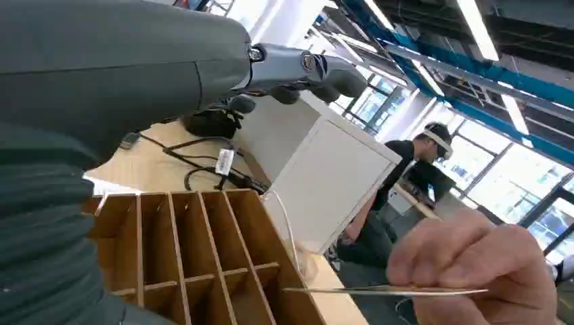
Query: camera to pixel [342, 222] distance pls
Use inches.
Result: 21.3 in
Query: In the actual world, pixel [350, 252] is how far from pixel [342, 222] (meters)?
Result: 1.338 m
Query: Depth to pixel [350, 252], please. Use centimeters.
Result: 177.7 cm
